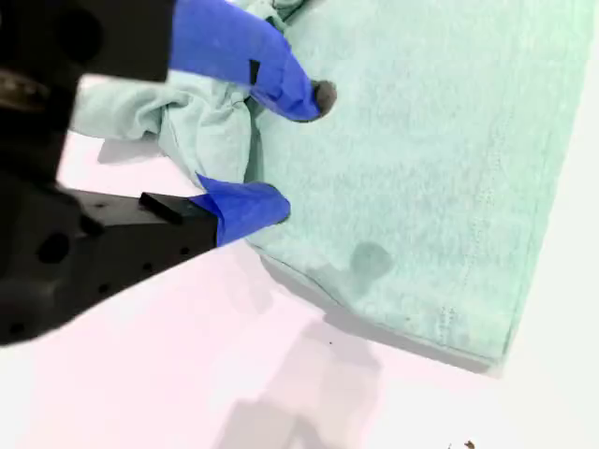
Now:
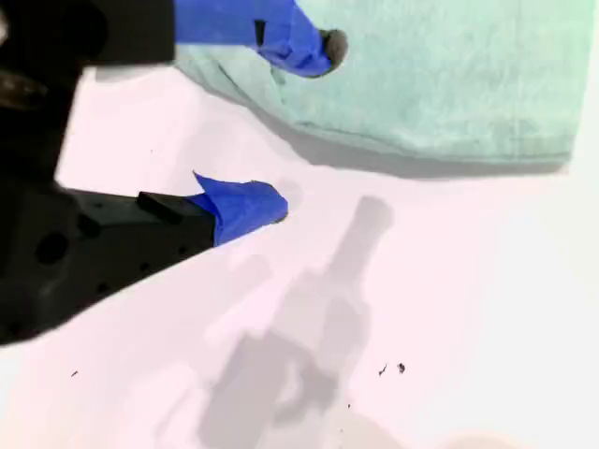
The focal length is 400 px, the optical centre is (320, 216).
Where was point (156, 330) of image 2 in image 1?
[175, 401]
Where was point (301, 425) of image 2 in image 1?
out of view
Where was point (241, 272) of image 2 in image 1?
[272, 332]
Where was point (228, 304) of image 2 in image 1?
[258, 369]
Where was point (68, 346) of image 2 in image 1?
[74, 421]
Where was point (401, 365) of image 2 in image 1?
[467, 443]
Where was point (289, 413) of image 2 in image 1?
out of view
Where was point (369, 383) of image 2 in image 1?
out of view
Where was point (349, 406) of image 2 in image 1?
out of view
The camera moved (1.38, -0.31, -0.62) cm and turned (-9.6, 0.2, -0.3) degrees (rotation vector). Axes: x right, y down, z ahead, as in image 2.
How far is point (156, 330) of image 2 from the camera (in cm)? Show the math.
Match in image 1: (175, 401)
Lens distortion: too large to triangulate
Estimated depth ≈ 18.2 cm
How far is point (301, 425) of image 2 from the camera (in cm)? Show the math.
Match in image 1: out of view, so can't triangulate
Estimated depth ≈ 13.9 cm
